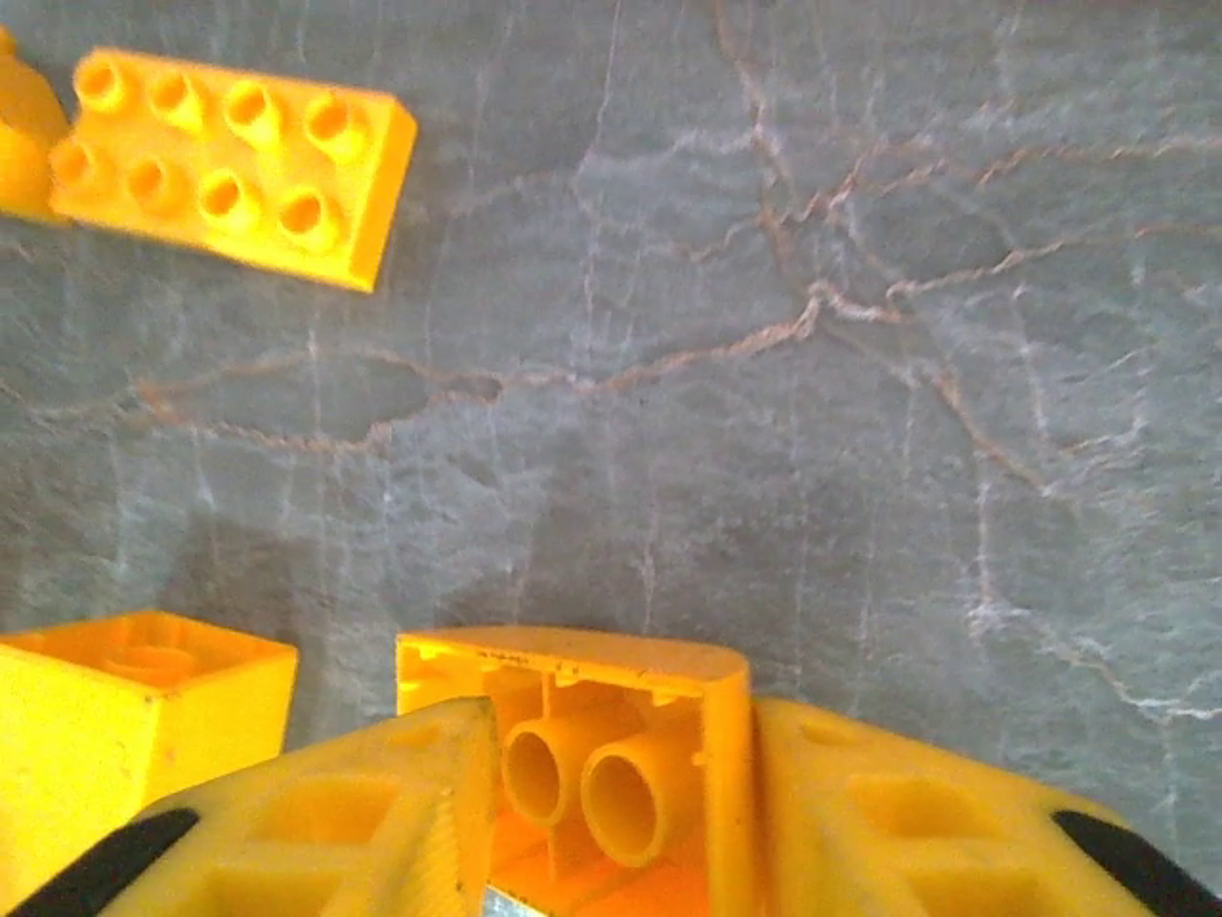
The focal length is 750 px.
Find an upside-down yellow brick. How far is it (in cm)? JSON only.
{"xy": [592, 736], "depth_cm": 9.7}
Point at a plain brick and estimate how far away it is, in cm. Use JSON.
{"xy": [134, 736], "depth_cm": 10.0}
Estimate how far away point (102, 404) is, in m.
0.143
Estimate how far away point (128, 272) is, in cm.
14.4
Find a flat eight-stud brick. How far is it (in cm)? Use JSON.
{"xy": [230, 163], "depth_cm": 12.9}
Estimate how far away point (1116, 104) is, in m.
0.112
